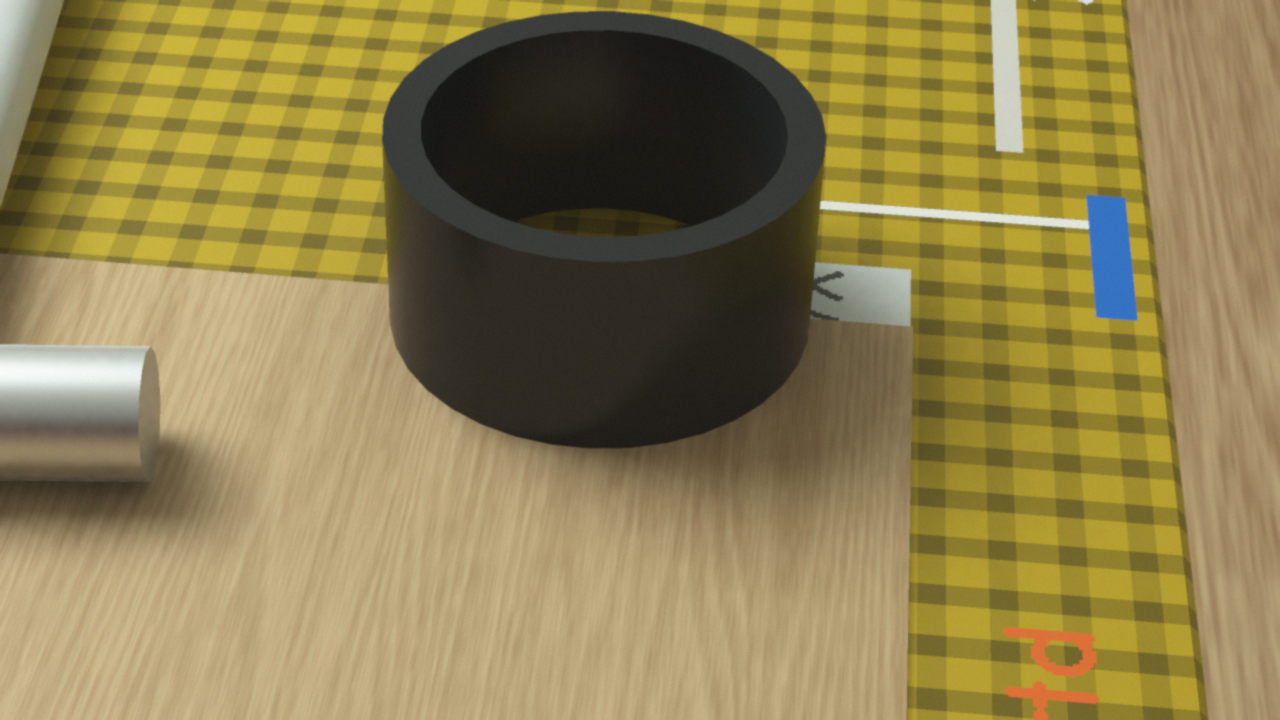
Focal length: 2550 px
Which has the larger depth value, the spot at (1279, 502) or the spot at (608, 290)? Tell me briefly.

Probably the spot at (1279, 502).

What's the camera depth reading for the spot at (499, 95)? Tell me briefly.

Approximately 55.8cm.

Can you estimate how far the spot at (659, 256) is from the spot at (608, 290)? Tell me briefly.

Roughly 1.2cm.

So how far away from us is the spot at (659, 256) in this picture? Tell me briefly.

Roughly 49.3cm.

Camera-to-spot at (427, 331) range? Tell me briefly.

It's 52.4cm away.

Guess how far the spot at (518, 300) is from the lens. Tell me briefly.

Its depth is about 50.1cm.

